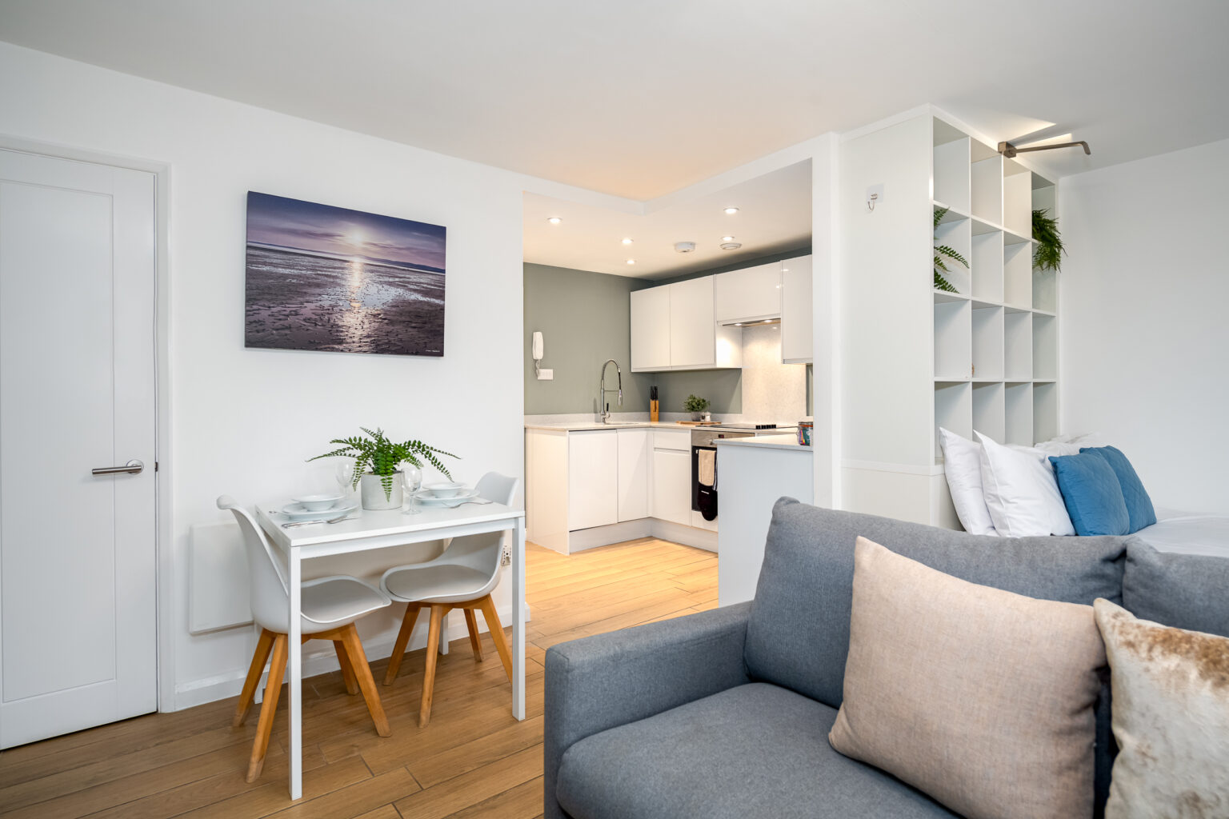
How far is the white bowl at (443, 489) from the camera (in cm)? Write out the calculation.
Edges: (422, 491), (465, 488)
Physical span ≈ 18.5 cm
Apparent span = √((465 - 422)² + (491 - 488)²) = 43 px
Focal length ≈ 630 px
Distance from the camera = focal length × physical span / apparent span = 630 × 18.5 / 43 = 271.0 cm
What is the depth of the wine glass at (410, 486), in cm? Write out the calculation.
Edges: (411, 465), (411, 514)
Physical span ≈ 20.3 cm
Apparent span = 514 - 465 = 49 px
Distance from the camera = focal length × physical span / apparent span = 630 × 20.3 / 49 = 261.0 cm
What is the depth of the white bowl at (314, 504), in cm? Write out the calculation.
Edges: (291, 504), (341, 501)
Physical span ≈ 19.1 cm
Apparent span = √((341 - 291)² + (504 - 501)²) = 50 px
Distance from the camera = focal length × physical span / apparent span = 630 × 19.1 / 50 = 240.7 cm
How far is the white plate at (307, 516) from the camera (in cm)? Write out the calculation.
Edges: (281, 513), (359, 507)
Physical span ≈ 29.8 cm
Apparent span = √((359 - 281)² + (513 - 507)²) = 78 px
Distance from the camera = focal length × physical span / apparent span = 630 × 29.8 / 78 = 240.7 cm
